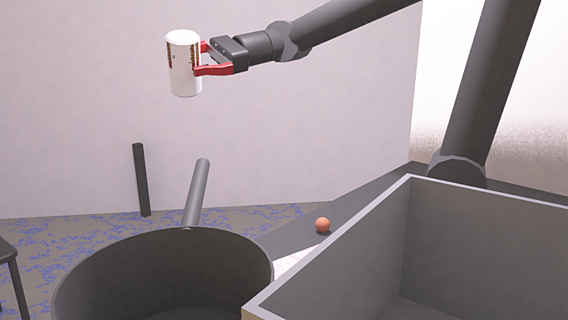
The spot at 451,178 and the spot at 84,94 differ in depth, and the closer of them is the spot at 451,178.
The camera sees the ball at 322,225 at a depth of 688 millimetres.
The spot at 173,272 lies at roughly 492 millimetres from the camera.
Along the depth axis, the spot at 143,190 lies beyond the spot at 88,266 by 2361 millimetres.
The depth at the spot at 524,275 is 433 millimetres.
